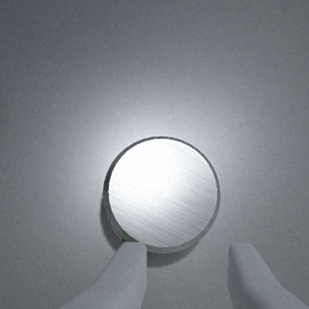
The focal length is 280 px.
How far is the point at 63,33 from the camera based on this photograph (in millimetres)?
271

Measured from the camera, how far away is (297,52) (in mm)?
303

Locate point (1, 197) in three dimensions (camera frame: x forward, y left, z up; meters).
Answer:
(0.221, 0.109, -0.031)

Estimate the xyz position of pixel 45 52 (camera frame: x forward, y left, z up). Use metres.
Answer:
(0.263, 0.093, 0.089)

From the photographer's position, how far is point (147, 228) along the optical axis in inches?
7.50

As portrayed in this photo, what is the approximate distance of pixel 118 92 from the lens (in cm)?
25.9

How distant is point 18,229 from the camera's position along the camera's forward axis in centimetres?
21.5

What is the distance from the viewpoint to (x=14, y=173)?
0.227m

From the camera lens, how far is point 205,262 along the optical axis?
0.221 meters

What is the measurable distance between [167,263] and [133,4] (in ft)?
0.818

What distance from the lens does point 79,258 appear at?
0.213 metres

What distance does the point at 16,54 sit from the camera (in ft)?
0.849

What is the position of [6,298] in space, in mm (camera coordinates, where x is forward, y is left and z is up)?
(201, 96, -95)
